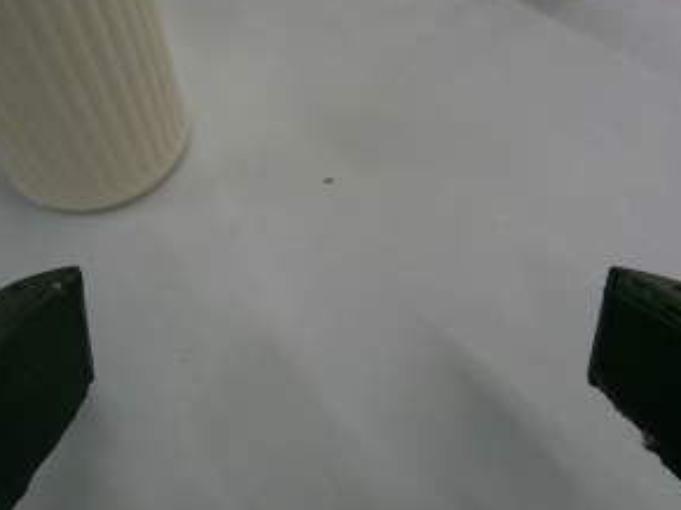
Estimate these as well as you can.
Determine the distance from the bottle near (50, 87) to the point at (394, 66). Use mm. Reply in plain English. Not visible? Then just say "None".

Estimated: 112 mm.

